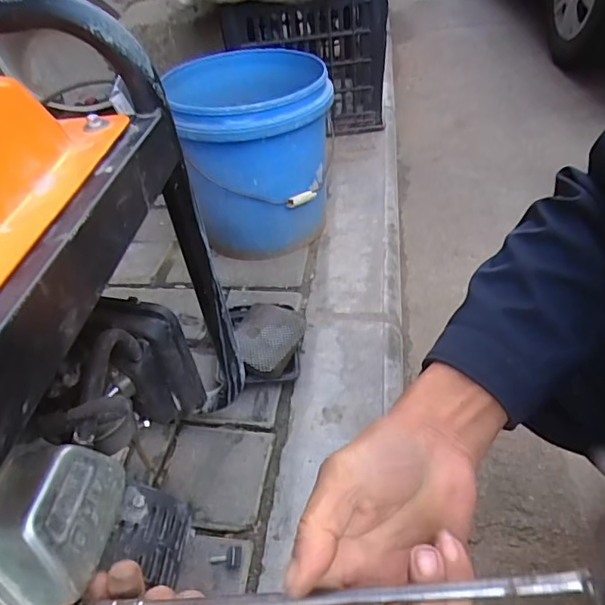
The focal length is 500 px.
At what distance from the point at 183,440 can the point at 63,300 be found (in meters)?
0.403

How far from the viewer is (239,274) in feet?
2.739

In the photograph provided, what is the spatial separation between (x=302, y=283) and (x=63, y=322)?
579mm

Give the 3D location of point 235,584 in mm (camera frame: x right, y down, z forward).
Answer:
(-65, 273, 483)

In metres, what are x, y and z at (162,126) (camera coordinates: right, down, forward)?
(-0.100, -0.125, 0.356)

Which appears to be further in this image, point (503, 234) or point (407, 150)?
point (407, 150)

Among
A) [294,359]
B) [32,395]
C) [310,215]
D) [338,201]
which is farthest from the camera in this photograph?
[338,201]

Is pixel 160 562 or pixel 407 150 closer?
pixel 160 562

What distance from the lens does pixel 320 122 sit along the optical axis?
2.419 ft

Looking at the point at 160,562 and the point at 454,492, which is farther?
the point at 160,562

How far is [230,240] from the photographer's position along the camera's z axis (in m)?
0.822

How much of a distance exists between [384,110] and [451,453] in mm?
1129

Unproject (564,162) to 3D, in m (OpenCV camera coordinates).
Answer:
(0.765, -0.407, 1.457)

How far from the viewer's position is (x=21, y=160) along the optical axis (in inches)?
10.64

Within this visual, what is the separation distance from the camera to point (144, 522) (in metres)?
0.388

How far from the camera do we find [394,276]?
31.89 inches

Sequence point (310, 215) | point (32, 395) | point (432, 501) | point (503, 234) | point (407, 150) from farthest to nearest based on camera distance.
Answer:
point (407, 150) > point (503, 234) > point (310, 215) > point (432, 501) > point (32, 395)

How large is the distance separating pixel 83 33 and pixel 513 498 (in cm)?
72.1

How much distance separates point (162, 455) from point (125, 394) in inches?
9.35

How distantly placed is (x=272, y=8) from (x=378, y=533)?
1.072 m

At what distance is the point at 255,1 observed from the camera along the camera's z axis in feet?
3.335

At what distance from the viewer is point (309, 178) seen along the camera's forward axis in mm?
785

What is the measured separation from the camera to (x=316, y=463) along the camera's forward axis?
565 millimetres
